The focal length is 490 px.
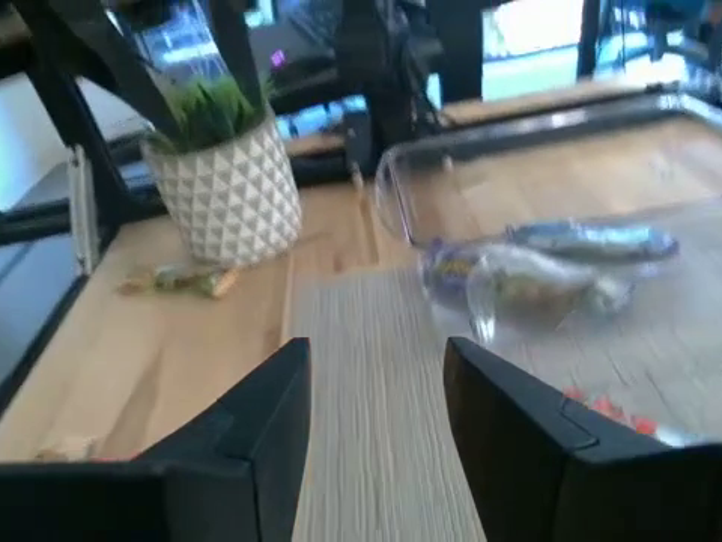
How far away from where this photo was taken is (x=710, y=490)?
0.130ft

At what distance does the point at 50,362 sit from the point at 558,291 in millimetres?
428

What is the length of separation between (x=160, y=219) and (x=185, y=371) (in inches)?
11.73

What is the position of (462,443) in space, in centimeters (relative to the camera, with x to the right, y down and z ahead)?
(1.9, 3.3, 9.4)

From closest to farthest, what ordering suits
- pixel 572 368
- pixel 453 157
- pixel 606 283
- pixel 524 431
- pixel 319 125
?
pixel 524 431 → pixel 572 368 → pixel 606 283 → pixel 453 157 → pixel 319 125

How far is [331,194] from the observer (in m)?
0.585

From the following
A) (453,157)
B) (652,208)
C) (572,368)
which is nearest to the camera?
(572,368)

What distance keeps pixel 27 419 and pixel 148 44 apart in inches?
11.92

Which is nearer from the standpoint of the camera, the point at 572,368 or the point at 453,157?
the point at 572,368

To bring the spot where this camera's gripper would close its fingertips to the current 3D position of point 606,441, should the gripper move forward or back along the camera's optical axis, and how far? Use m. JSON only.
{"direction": "back", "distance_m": 0.047}

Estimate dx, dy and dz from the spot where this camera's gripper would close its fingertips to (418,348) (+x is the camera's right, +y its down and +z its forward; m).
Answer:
(0.038, 0.038, 0.255)

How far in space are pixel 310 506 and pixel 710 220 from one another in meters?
0.397

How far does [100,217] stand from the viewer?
1.906 ft

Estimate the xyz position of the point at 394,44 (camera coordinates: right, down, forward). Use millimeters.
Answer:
(34, -237, 515)

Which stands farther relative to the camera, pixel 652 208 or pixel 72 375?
pixel 652 208

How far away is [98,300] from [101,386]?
13.3 cm

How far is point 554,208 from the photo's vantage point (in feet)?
1.584

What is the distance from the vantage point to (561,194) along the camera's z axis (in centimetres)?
50.0

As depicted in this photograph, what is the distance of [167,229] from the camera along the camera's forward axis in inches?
23.12

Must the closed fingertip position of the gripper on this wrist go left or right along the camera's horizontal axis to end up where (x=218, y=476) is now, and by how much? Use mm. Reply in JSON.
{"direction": "left", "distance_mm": 19}

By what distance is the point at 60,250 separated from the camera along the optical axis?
59.1cm

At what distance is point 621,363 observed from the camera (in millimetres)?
325

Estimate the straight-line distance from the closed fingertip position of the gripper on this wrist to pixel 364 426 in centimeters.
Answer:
22.3

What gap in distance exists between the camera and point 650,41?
2547 millimetres

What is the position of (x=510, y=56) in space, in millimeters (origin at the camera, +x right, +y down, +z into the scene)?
(945, -1362, 3167)

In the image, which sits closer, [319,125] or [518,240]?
[518,240]

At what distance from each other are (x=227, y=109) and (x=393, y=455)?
317mm
